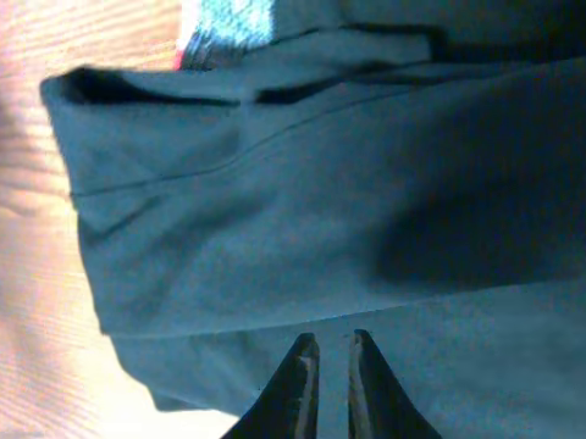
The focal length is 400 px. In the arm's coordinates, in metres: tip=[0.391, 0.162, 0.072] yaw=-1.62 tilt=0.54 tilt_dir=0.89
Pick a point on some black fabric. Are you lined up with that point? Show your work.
Black fabric: pixel (437, 183)
Where the gripper would land: (380, 317)
Error right in the image ≈ 0.015 m
Error up in the image ≈ 0.043 m
Image right, in the arm's axes = (cos(yaw), sin(yaw)) = (cos(-1.62), sin(-1.62)) = (-0.049, -0.999)
Image up, in the arm's axes = (-sin(yaw), cos(yaw)) = (0.999, -0.049)
Move = error right × image right + error up × image up = 0.015 × (-0.049, -0.999) + 0.043 × (0.999, -0.049) = (0.042, -0.017) m
New position = tip + move = (0.391, 0.162) + (0.042, -0.017) = (0.433, 0.145) m
Distance to move = √(0.042² + (-0.017)²) = 0.045 m
Lined up (within 0.02 m)? 0.045 ≥ 0.02, so no
